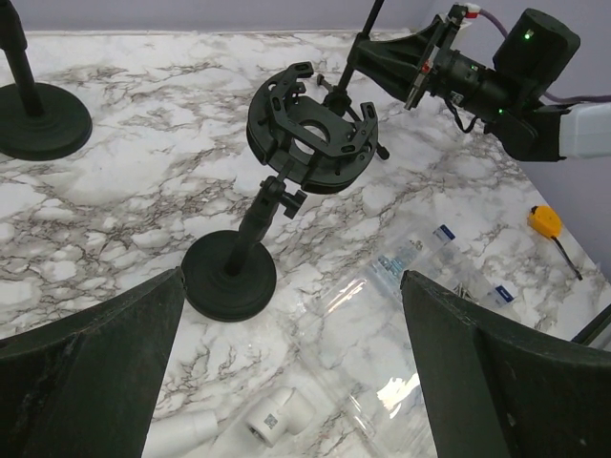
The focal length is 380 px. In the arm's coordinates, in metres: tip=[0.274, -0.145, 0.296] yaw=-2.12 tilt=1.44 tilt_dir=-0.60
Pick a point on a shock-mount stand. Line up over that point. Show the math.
Shock-mount stand: at (227, 266)
Where the gripper would land: (207, 392)
Offset right in the picture: about 0.001 m
Offset up in the picture: about 0.123 m
Picture right, in the arm's axes = (cos(yaw), sin(yaw)) = (cos(-2.12), sin(-2.12)) = (-0.522, -0.853)
Picture up, in the arm's axes = (-sin(yaw), cos(yaw)) = (0.853, -0.522)
Move = offset right * picture right + offset up * picture up = 0.001 * (-0.522, -0.853) + 0.123 * (0.853, -0.522) = (0.104, -0.065) m
Target = tip + move = (0.274, -0.145) + (0.104, -0.065) = (0.378, -0.210) m
Distance to move = sqrt(0.104^2 + (-0.065)^2) = 0.123 m
Lined up already (within 0.02 m)? 0.123 >= 0.02, so no
